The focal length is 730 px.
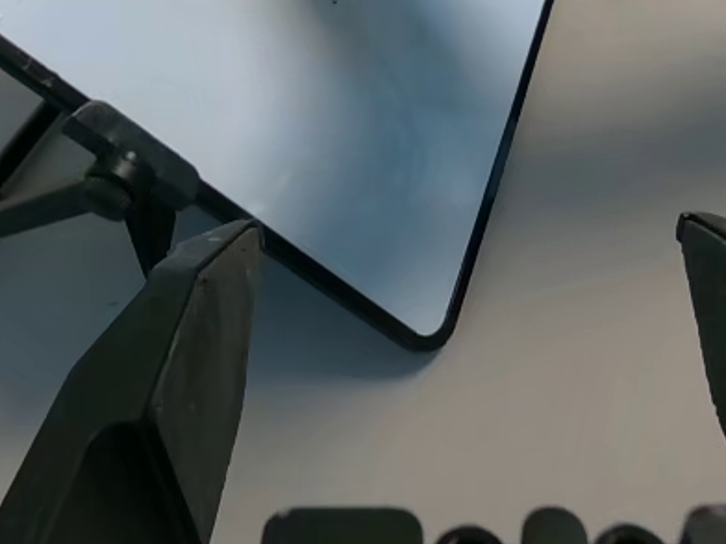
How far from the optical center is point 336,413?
155mm

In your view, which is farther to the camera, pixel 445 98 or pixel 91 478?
pixel 445 98

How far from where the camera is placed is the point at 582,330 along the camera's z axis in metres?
0.161

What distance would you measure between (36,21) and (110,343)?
0.065m

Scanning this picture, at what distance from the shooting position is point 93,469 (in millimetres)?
67

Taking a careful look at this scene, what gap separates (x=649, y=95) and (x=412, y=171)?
0.080 meters

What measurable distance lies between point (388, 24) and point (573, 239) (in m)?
0.067

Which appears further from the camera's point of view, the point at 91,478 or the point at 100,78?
the point at 100,78

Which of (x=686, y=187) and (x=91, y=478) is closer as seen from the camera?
(x=91, y=478)

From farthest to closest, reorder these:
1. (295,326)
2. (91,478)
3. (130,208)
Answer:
(295,326)
(130,208)
(91,478)

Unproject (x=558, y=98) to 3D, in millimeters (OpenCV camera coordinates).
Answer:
(53, -47, 192)

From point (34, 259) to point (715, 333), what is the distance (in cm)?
14.3

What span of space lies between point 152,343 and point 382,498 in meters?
0.084

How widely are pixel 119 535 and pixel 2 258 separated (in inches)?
4.74

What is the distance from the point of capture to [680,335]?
16.0cm

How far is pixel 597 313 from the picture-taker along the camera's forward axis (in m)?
0.163

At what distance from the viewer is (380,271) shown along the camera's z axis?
0.149 metres

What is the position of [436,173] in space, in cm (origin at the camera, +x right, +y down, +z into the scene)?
(1.7, -2.2, 16.3)

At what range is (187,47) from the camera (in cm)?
13.1

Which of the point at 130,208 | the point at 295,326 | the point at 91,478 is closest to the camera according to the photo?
the point at 91,478

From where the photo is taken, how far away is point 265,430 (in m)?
0.155

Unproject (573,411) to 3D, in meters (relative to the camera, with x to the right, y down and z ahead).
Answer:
(0.044, 0.029, 0.153)

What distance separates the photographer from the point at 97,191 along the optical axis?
0.377ft
